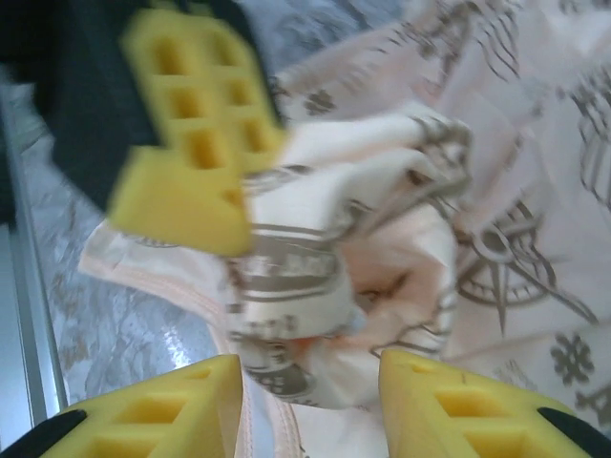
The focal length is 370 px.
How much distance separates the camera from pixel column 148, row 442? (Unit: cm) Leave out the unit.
5.8
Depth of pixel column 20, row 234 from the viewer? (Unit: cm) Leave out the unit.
28.9
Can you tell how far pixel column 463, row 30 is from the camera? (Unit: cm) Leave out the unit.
28.0
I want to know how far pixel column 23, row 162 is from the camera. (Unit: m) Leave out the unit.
0.325
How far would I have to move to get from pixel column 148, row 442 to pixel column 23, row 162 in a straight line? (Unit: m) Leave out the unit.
0.360
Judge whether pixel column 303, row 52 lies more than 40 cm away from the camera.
nope
